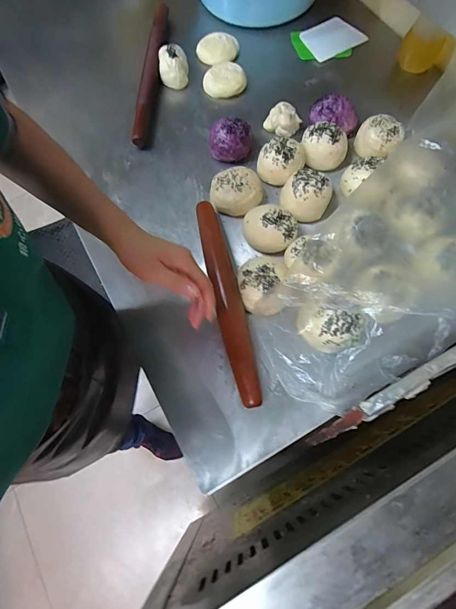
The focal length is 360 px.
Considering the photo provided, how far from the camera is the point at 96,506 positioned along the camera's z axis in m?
1.307

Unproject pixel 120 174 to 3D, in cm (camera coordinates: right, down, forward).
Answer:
(-21.3, -25.7, 70.8)

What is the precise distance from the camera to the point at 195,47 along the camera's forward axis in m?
0.828

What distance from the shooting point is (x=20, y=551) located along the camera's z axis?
1222mm

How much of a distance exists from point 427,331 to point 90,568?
132.7 cm

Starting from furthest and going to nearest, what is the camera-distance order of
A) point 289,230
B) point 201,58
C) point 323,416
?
point 201,58
point 289,230
point 323,416

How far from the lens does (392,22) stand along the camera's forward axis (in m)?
0.844

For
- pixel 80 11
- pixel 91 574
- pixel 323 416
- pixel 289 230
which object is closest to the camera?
pixel 323 416

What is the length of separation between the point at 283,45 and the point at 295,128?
296mm

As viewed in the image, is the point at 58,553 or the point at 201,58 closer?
the point at 201,58

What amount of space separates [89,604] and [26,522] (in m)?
0.347

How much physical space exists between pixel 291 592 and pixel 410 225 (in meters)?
0.530

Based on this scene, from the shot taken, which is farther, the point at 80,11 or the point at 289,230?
the point at 80,11

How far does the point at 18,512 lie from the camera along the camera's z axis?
50.42 inches

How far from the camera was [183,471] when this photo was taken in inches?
51.78

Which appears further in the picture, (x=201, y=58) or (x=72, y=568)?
(x=72, y=568)

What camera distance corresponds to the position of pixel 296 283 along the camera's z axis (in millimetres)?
498

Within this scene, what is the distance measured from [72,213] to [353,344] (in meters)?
0.414

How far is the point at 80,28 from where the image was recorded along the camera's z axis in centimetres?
90.8

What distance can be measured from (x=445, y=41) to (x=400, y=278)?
0.536 m

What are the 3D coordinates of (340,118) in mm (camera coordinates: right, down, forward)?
(215, -356, 686)

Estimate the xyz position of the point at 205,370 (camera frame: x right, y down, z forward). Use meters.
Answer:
(-0.034, 0.101, 0.548)

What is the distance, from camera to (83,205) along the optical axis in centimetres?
40.9
